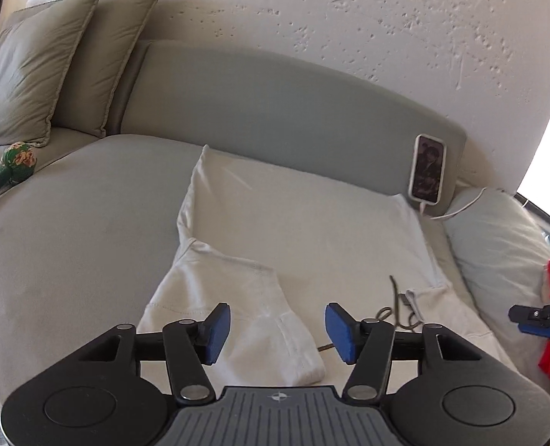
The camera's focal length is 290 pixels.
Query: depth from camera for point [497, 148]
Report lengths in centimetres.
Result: 65 centimetres
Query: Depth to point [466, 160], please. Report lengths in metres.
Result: 0.69 metres
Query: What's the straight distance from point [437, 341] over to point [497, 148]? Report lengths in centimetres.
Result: 88 centimetres
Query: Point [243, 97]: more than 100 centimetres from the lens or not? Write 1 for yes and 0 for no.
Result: 0
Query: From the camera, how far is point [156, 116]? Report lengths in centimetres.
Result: 62 centimetres
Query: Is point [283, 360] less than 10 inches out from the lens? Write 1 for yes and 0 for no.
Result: 1
